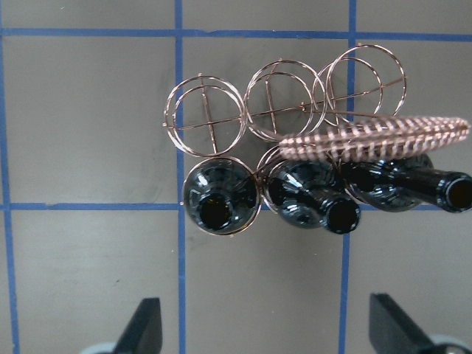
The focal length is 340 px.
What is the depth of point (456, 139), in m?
0.17
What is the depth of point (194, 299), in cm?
49.6
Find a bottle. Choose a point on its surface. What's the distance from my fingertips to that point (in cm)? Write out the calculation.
Where the fingertips would meet: pixel (263, 302), depth: about 16.0 cm
Bottle: pixel (222, 195), depth: about 22.6 cm
Forward = object depth - fingertip depth = 22.6 - 16.0 = 6.6 cm
Right of the fingertips: about -2.3 cm
Down from the fingertips: about -4.6 cm
Distance = sqrt(forward^2 + right^2 + down^2) = sqrt(6.6^2 + (-2.3)^2 + (-4.6)^2) = 8.4 cm
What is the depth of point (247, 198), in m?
0.31
